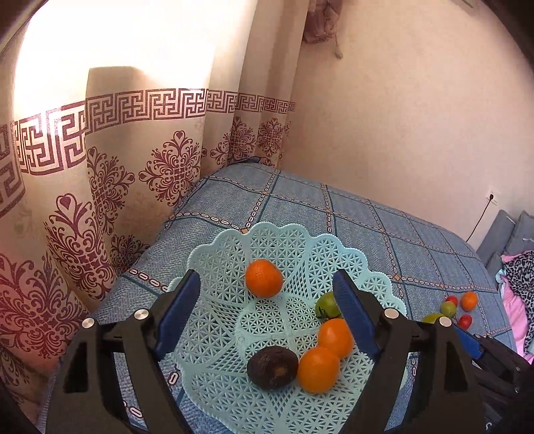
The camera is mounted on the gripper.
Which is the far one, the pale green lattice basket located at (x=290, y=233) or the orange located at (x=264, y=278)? pale green lattice basket
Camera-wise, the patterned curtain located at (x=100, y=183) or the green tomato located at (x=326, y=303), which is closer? green tomato
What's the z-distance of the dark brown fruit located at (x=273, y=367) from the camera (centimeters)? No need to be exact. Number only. 12
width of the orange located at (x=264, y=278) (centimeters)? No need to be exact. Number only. 4
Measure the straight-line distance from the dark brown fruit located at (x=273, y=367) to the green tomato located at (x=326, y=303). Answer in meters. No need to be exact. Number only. 0.08
